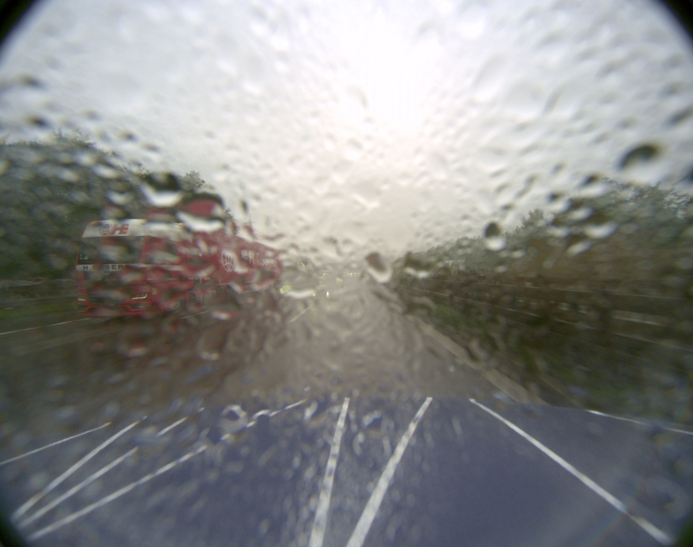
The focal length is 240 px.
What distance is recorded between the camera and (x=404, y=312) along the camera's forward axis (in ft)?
35.3

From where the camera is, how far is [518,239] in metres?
43.1

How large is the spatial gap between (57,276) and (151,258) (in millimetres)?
19437

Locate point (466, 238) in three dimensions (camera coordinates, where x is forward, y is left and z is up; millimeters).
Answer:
(74614, -36423, 11526)

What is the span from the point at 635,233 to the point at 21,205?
5809cm

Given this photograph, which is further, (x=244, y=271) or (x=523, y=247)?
(x=523, y=247)

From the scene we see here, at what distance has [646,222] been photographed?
23689 millimetres

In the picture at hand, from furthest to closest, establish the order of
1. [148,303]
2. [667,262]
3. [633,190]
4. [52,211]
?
1. [633,190]
2. [52,211]
3. [148,303]
4. [667,262]

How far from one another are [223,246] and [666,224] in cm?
4061

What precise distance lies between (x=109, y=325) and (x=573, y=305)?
13.0 meters

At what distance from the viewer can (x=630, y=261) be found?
347 centimetres

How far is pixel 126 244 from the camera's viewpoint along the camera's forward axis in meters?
8.50

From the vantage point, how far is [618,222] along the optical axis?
1045 inches

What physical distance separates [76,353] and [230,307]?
23.3ft

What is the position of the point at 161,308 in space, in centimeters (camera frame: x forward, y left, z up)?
(906, 694, -119)

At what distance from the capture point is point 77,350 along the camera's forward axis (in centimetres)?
590

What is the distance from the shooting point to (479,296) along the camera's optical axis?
5.95 meters

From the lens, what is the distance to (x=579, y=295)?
3.82m

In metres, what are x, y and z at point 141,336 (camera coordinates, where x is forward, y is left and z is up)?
(8.38, 7.10, -2.07)

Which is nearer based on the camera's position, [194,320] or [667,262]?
[667,262]

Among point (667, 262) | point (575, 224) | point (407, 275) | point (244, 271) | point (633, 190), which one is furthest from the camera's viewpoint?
point (633, 190)

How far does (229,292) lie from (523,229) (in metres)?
59.7

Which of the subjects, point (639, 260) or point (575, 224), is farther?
point (575, 224)
